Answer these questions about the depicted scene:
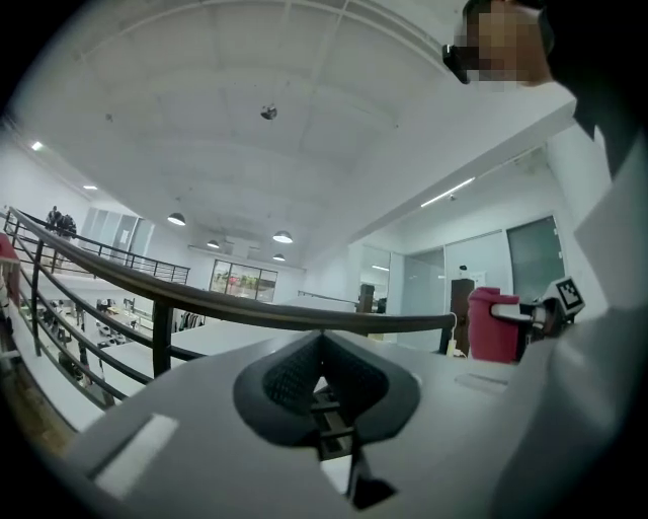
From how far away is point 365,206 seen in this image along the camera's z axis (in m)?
2.292

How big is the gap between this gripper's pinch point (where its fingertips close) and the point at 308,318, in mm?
408

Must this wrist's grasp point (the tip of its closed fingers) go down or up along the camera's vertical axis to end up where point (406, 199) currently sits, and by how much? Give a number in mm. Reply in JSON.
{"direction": "up", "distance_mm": 675}

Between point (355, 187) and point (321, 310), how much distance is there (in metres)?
2.785

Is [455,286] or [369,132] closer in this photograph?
[455,286]

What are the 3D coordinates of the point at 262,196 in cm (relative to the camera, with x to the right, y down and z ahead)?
(-159.9, -171.7, 392.4)

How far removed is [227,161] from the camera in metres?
2.765

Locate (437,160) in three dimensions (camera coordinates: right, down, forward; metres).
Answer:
(1.066, -0.889, 1.053)

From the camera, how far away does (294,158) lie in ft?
8.990

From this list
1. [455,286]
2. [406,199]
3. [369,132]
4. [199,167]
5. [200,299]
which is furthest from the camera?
[199,167]

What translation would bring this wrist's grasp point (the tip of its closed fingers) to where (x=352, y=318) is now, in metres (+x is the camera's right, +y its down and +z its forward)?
(0.112, 0.172, 0.432)

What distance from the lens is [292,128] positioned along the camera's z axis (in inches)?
82.11

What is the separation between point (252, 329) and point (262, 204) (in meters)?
3.704

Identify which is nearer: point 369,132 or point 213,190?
point 369,132

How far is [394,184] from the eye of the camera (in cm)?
165.0

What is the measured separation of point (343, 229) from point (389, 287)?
5.756 feet

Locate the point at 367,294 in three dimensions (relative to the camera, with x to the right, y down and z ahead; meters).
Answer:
(0.629, 0.493, 2.003)

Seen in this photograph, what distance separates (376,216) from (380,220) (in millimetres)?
79

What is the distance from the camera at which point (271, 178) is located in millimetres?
3314

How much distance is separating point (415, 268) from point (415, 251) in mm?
388

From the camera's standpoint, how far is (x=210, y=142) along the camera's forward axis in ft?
7.323

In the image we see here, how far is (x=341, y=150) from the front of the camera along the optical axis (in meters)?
2.457

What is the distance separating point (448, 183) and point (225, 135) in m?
3.521

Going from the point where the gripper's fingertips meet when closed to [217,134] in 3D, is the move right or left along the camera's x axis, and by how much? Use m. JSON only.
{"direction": "left", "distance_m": 1.956}

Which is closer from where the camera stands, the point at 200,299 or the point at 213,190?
the point at 200,299

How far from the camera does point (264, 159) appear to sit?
9.090ft

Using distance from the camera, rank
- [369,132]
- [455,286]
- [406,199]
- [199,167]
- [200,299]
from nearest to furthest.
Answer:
[200,299], [455,286], [406,199], [369,132], [199,167]
